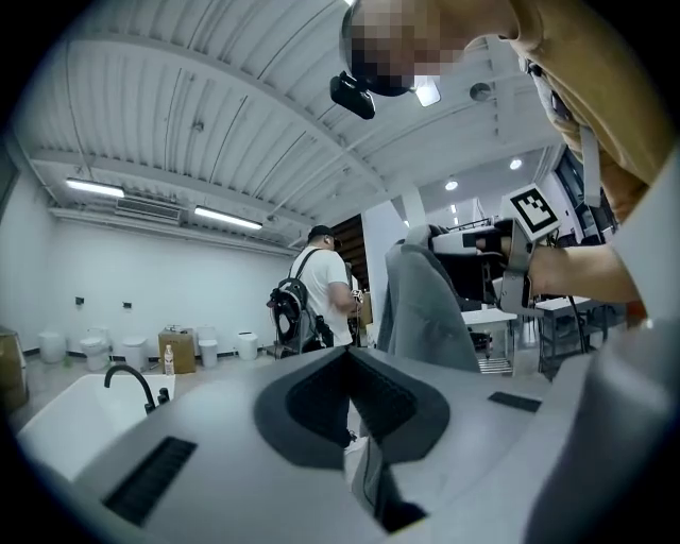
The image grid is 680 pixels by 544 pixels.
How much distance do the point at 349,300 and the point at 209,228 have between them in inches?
155.98

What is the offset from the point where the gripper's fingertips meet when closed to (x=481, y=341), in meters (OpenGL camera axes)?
(1.697, -0.821, -1.423)

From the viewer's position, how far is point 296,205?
2.81 m

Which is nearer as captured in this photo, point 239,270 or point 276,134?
point 276,134

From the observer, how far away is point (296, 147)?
63.58 inches

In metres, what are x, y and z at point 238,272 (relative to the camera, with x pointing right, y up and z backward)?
(-2.453, -0.031, -3.348)

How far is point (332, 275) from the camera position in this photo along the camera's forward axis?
0.87 metres

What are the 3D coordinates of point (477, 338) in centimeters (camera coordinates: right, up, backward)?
(166.0, -83.8, -157.3)

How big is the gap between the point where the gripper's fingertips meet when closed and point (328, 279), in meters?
0.77

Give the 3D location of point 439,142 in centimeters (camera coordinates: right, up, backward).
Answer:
(123.2, 166.4, -156.6)

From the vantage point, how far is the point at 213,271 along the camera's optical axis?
9.578ft

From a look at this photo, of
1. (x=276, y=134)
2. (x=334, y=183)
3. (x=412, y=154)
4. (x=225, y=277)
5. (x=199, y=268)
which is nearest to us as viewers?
(x=276, y=134)

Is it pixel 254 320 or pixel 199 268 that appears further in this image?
pixel 254 320

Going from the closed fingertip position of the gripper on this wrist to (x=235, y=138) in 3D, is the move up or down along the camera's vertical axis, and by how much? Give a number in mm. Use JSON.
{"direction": "up", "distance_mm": 1565}

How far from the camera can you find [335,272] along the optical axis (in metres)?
0.88

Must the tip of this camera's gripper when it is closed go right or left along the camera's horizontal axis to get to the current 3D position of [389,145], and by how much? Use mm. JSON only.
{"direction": "right", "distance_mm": 561}

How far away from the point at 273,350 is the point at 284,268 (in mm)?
2153

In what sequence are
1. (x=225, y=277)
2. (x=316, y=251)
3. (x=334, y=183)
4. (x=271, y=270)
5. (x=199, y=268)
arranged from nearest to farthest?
(x=316, y=251) < (x=334, y=183) < (x=199, y=268) < (x=225, y=277) < (x=271, y=270)

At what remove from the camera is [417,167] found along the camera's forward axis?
6.527 feet

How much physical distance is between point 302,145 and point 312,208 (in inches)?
55.15

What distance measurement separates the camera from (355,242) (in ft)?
12.00

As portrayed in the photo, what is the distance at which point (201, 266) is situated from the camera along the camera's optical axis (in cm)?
274.5

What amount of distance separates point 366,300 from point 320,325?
177.8cm

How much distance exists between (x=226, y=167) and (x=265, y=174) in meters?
0.54

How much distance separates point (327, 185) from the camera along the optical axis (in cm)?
237.4

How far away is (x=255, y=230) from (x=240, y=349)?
104.53 inches

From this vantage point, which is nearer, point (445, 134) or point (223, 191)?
point (445, 134)
